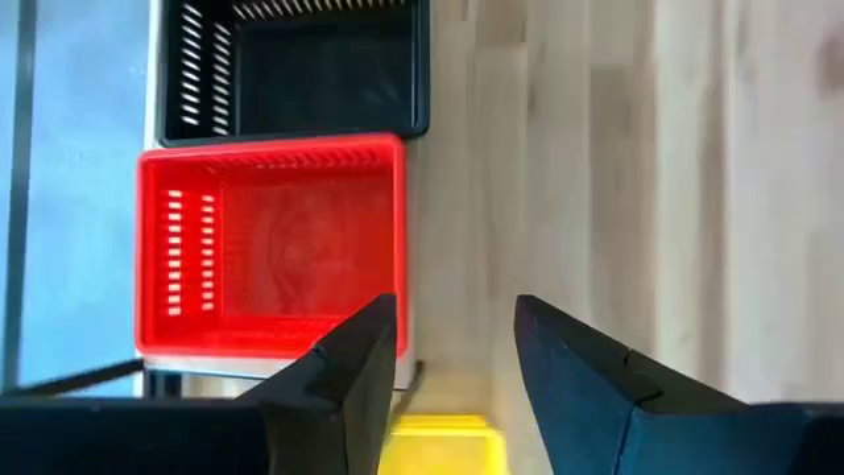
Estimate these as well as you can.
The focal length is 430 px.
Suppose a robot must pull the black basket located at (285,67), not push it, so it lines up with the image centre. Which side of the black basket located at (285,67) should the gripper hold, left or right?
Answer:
right
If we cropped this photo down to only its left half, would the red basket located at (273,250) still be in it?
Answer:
yes
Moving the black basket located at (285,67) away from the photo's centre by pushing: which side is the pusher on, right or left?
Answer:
right
